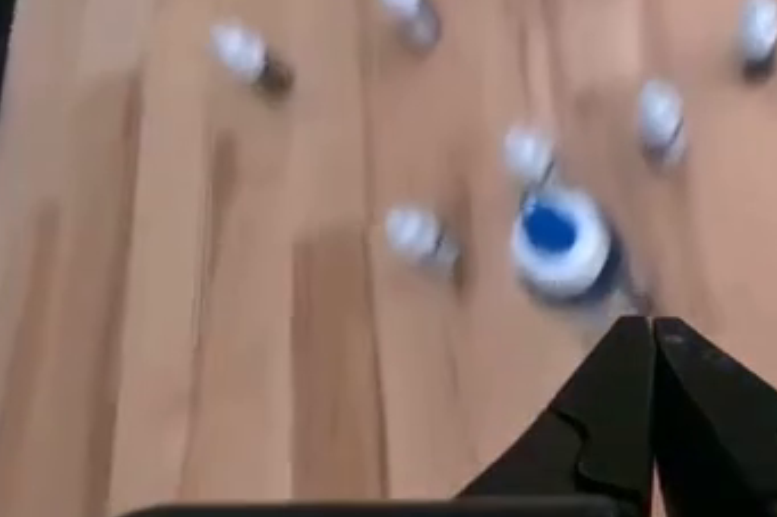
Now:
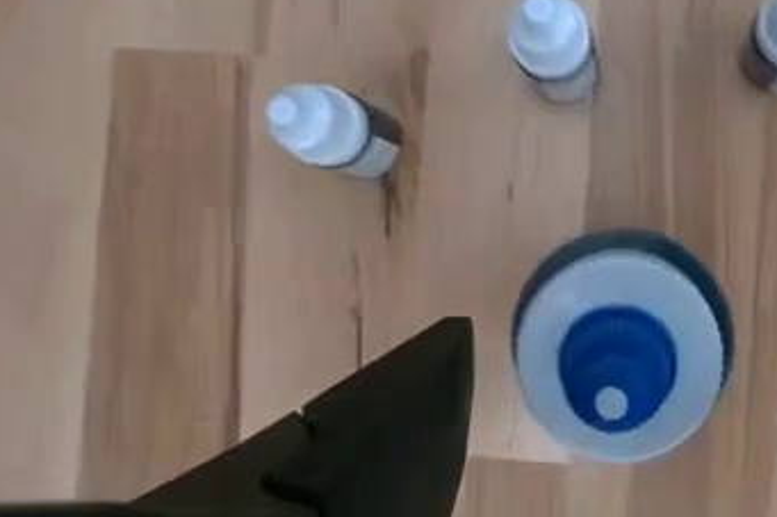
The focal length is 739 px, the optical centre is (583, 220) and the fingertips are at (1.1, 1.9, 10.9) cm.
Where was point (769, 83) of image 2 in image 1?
[660, 163]
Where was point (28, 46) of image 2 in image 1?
[242, 255]
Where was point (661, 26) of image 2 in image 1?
[595, 149]
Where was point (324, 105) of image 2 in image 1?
[416, 218]
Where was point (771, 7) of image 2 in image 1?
[647, 120]
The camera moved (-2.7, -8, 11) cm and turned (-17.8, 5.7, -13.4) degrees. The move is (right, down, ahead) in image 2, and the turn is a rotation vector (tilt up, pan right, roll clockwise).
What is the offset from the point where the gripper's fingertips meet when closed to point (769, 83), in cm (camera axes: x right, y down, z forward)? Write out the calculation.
Match in image 1: (660, 163)
Lens distortion: small
With the camera's turn undone = (660, 163) rotated by (17.8, -5.7, 13.4) degrees = (629, -66)
Shift in y = -66 − 83 = -149 px
Pixels from centre = -66 − 220 = -286 px
Depth = (focal length × move down − pixels from centre × move ahead) / shift = (739 × (-8) − (-286) × 11) / (-149) = (-5912 − (-3146)) / (-149) = -2766 / (-149) = 18.6 cm
Right of the camera = (x − centre x) × depth / focal length = (769 − 583) × 18.6 / 739 = 4.7 cm
Down from the camera = (y − centre y) × depth / focal length = (83 − 220) × 18.6 / 739 = -3.4 cm
Offset = (right, down, depth) − fingertips = (4.7, -3.4, 18.6) − (1.1, 1.9, 10.9) = (3.6, -5.3, 7.7) cm
Would closing now pinch that exact spot? no
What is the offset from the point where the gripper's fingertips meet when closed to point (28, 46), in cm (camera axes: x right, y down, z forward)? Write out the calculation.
Match in image 1: (242, 255)
Lens distortion: small
With the camera's turn undone = (242, 255) rotated by (17.8, -5.7, 13.4) degrees = (157, -82)
Shift in x = 157 − 28 = 129 px
Pixels from centre = 157 − 583 = -426 px
Depth = (focal length × move right − pixels from centre × move ahead) / shift = (739 × (-2.7) − (-426) × 11) / 129 = (-1995.3 − (-4686)) / 129 = 2690.7 / 129 = 20.9 cm
Right of the camera ≈ -15.9 cm
Down from the camera ≈ -5.0 cm
Offset = (right, down, depth) − fingertips = (-15.9, -5.0, 20.9) − (1.1, 1.9, 10.9) = (-17.0, -6.9, 10.0) cm
Would closing now pinch that exact spot? no
